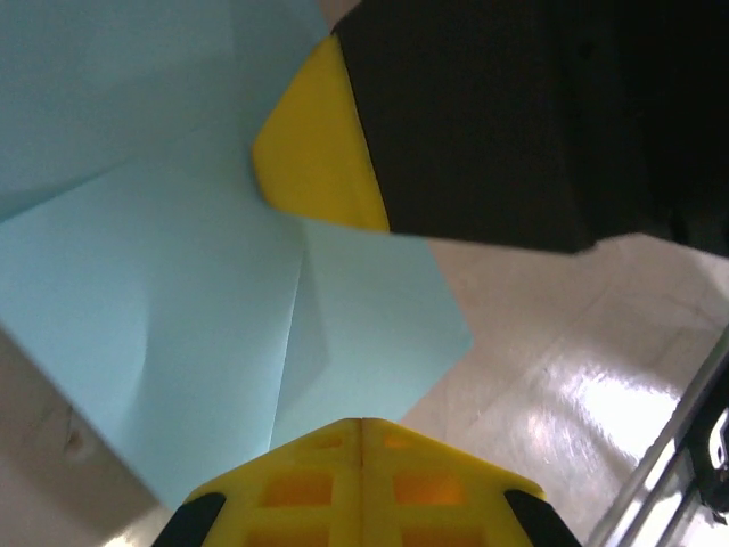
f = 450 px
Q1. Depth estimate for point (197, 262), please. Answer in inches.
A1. 3.9 inches

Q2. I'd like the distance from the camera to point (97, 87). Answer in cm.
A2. 8.8 centimeters

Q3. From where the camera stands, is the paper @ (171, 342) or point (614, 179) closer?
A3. point (614, 179)

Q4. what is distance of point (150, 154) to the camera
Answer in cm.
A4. 9.4 centimeters

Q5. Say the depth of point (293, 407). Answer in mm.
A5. 114 millimeters

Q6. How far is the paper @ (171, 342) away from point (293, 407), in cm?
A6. 3.5 centimeters

